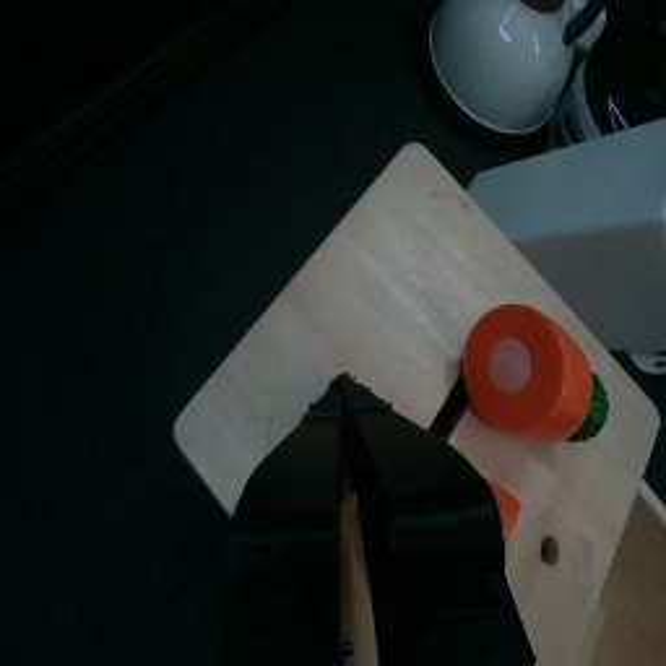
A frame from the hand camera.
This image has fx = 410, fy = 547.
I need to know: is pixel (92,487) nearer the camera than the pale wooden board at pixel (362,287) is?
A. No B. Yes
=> A. No
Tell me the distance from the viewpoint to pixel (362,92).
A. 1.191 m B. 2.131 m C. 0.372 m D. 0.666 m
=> C. 0.372 m
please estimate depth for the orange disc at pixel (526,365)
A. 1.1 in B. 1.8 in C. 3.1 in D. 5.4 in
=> D. 5.4 in
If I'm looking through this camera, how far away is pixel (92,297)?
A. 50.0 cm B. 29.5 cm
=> B. 29.5 cm
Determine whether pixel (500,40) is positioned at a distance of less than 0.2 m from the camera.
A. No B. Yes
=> A. No
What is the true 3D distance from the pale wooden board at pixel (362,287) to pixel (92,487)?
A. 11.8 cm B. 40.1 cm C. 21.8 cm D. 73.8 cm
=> C. 21.8 cm
